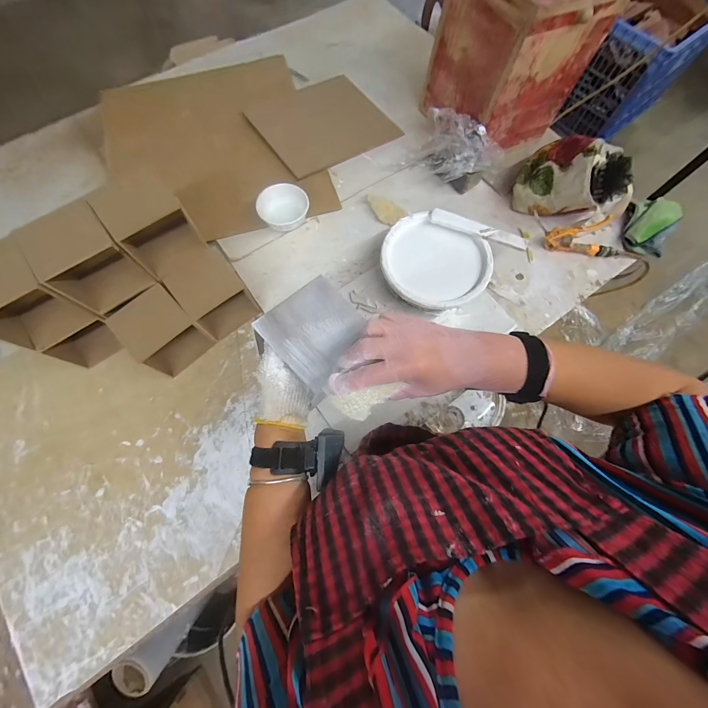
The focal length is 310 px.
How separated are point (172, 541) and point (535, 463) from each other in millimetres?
596

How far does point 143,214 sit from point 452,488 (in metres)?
0.57

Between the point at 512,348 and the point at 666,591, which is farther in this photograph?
the point at 512,348

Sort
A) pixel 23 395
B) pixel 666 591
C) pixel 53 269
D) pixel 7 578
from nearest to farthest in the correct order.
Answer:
pixel 666 591 → pixel 53 269 → pixel 7 578 → pixel 23 395

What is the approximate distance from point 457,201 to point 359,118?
0.37 m

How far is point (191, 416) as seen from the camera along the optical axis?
0.60 meters

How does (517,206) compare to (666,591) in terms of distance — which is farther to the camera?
(517,206)

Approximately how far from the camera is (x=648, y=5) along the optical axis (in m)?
1.34

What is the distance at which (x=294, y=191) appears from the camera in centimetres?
69.4

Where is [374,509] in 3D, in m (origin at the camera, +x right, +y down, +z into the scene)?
(0.017, 0.125, 0.249)

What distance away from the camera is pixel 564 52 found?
629 mm

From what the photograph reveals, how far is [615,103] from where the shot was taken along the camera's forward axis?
1.42m

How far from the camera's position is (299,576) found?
0.24m

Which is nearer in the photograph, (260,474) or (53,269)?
(260,474)

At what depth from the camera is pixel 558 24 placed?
1.855ft

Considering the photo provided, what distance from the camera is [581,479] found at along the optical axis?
230mm

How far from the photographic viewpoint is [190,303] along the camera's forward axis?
56.0cm

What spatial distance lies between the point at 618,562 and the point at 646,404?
18.2 centimetres

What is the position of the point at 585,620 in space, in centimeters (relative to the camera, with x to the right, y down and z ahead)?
(11.8, 13.6, 15.8)

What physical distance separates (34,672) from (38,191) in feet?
3.41

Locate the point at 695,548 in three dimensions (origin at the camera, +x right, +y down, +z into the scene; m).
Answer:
(0.185, 0.105, 0.167)

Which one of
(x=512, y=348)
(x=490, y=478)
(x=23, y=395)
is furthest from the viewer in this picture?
(x=23, y=395)

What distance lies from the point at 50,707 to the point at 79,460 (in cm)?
36.2
